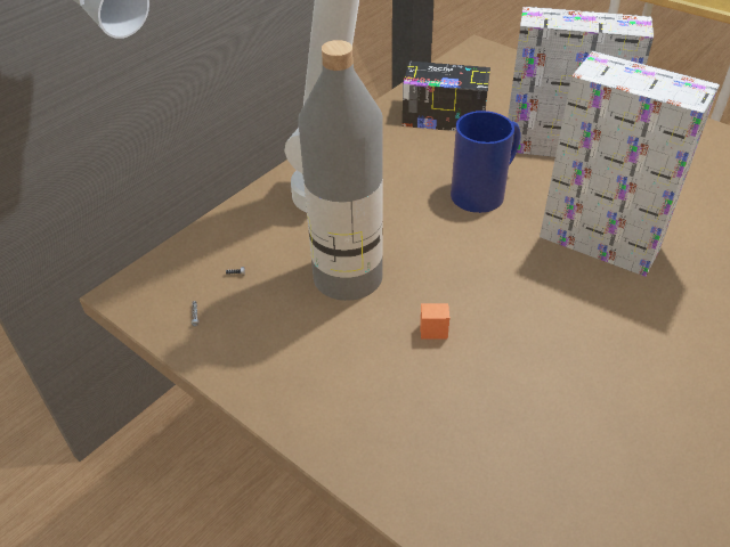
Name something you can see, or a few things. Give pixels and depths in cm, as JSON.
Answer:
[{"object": "bottle", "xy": [342, 178], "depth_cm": 77.3}, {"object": "box", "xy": [623, 158], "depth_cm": 83.9}, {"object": "block", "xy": [435, 320], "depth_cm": 83.7}]

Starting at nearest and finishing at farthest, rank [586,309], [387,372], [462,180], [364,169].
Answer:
[364,169], [387,372], [586,309], [462,180]

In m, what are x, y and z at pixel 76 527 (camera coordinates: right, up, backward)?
(-0.577, -0.508, -1.490)

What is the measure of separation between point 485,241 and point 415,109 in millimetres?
278

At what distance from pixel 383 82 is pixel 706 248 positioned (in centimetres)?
187.1

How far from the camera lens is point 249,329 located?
2.870 ft

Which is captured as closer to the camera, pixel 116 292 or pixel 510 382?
pixel 510 382

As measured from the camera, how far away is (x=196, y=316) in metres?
0.884

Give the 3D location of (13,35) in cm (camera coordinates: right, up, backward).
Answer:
(-50.2, 33.9, -106.3)

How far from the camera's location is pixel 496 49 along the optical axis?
133.6 cm

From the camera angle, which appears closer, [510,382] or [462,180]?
[510,382]

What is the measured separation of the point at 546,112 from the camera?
1.054m

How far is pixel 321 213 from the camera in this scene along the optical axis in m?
0.817

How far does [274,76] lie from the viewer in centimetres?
152.3

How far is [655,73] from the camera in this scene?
81.1 centimetres

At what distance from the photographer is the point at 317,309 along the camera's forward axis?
89.6cm

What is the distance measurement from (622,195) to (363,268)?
12.44 inches

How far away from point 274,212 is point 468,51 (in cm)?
53.8
